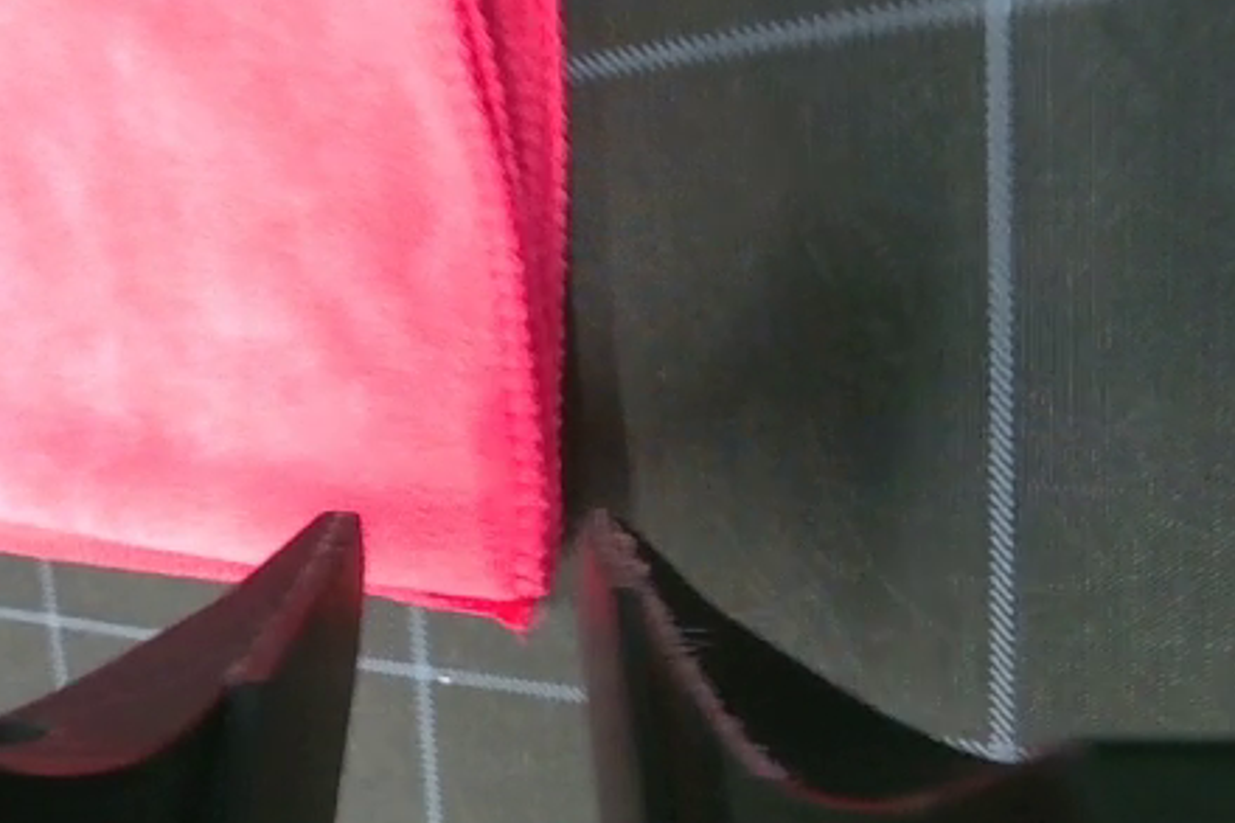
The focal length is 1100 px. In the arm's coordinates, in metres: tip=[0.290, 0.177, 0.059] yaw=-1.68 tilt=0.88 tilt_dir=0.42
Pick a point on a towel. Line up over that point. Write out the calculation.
Towel: at (74, 147)
Spot straight below the gripper: (611, 486)
Gap right in the picture ≈ -0.104 m
Gap up in the picture ≈ 0.059 m
Picture right, in the arm's axes = (cos(yaw), sin(yaw)) = (cos(-1.68), sin(-1.68)) = (-0.109, -0.994)
Picture up, in the arm's axes = (-sin(yaw), cos(yaw)) = (0.994, -0.109)
Move = gap right * picture right + gap up * picture up = -0.104 * (-0.109, -0.994) + 0.059 * (0.994, -0.109) = (0.070, 0.097) m
Target = tip + move = (0.290, 0.177) + (0.070, 0.097) = (0.360, 0.274) m
Length of the move = sqrt(0.070^2 + 0.097^2) = 0.120 m
Lined up before the move (within 0.02 m)? 0.120 >= 0.02, so no
